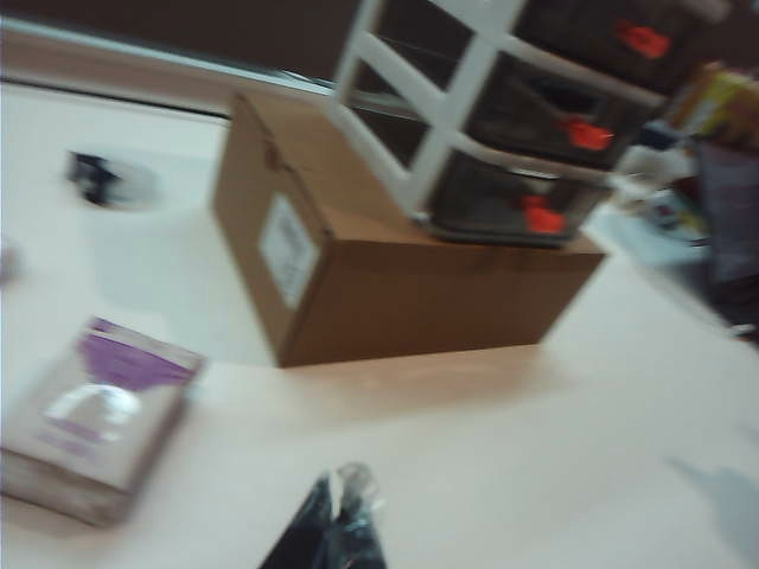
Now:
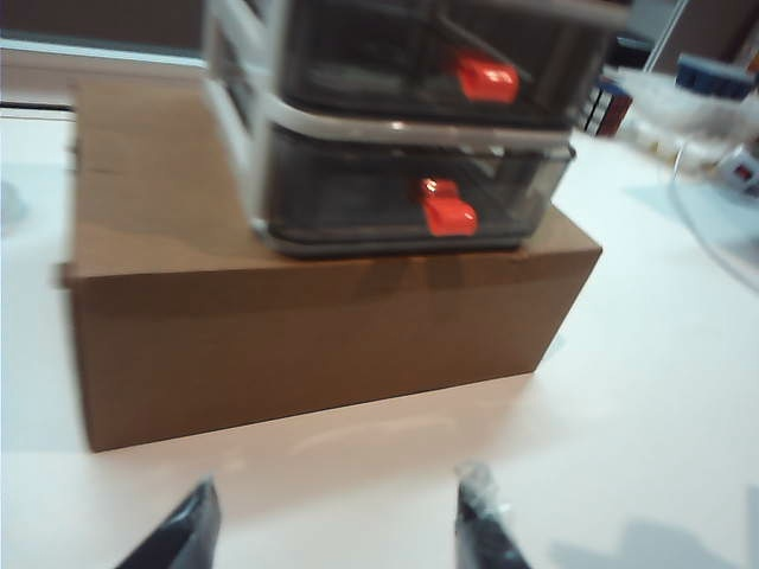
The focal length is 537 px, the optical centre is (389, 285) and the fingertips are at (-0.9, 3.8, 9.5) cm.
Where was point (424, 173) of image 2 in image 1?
[525, 190]
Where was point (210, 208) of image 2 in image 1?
[375, 201]
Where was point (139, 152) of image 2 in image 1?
[316, 155]
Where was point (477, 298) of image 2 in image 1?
[531, 281]
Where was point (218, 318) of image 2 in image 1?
[393, 277]
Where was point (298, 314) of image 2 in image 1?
[434, 280]
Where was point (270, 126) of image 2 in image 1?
[452, 151]
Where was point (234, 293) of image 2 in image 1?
[408, 260]
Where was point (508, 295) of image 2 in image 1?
[547, 281]
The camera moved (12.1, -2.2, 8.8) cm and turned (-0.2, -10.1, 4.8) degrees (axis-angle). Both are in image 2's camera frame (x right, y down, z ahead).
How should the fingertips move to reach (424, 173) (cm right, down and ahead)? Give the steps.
In image 1: (525, 190)
Lens distortion: small
Without the rotation = (525, 190) rotated by (0.2, 10.1, -4.8) degrees = (622, 166)
Shift in x = 622 - 424 = 198 px
Pixels from centre = 622 - 389 = 233 px
Depth = (focal length * move right - pixels from centre * move ahead) / shift = (537 * 12.1 - 233 * 8.8) / 198 = (6497.7 - 2050.4) / 198 = 4447.3 / 198 = 22.5 cm
Right of the camera = (x - centre x) * depth / focal length = (424 - 389) * 22.5 / 537 = 1.5 cm
Down from the camera = (y - centre y) * depth / focal length = (173 - 285) * 22.5 / 537 = -4.7 cm
From the fingertips = (right, down, depth) - fingertips = (1.5, -4.7, 22.5) - (-0.9, 3.8, 9.5) = (2.4, -8.5, 13.0) cm
Would closing now pinch that exact spot? no
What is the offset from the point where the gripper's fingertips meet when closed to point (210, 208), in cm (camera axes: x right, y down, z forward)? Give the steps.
In image 1: (375, 201)
Lens distortion: small
Without the rotation = (375, 201) rotated by (0.2, 10.1, -4.8) degrees = (463, 196)
Shift in x = 463 - 210 = 253 px
Pixels from centre = 463 - 389 = 74 px
Depth = (focal length * move right - pixels from centre * move ahead) / shift = (537 * 12.1 - 74 * 8.8) / 253 = (6497.7 - 651.2) / 253 = 5846.5 / 253 = 23.1 cm
Right of the camera = (x - centre x) * depth / focal length = (210 - 389) * 23.1 / 537 = -7.7 cm
Down from the camera = (y - centre y) * depth / focal length = (208 - 285) * 23.1 / 537 = -3.3 cm
From the fingertips = (right, down, depth) - fingertips = (-7.7, -3.3, 23.1) - (-0.9, 3.8, 9.5) = (-6.8, -7.1, 13.6) cm
Would closing now pinch that exact spot? no
